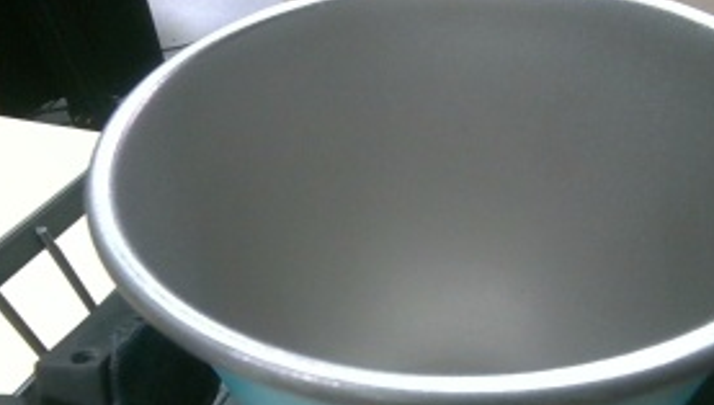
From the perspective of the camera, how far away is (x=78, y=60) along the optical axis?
52.44 inches

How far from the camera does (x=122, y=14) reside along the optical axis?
1280 millimetres

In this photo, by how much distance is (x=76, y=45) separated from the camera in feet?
4.310

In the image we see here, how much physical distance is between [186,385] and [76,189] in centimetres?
10.6

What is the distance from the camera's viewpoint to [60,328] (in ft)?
0.868

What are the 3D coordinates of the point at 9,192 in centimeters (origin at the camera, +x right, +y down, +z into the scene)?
(-21.4, -0.6, 35.6)

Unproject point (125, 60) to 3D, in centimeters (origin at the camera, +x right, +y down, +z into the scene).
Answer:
(-53.5, -32.6, 134.5)

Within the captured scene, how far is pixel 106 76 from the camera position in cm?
138.3

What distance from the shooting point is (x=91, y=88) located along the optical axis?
4.518 ft

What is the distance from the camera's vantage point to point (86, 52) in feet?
4.374

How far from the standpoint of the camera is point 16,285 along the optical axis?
290 mm

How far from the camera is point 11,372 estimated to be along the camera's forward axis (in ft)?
0.813

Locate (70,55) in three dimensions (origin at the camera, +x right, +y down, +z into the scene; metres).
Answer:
(-0.643, -0.329, 1.317)
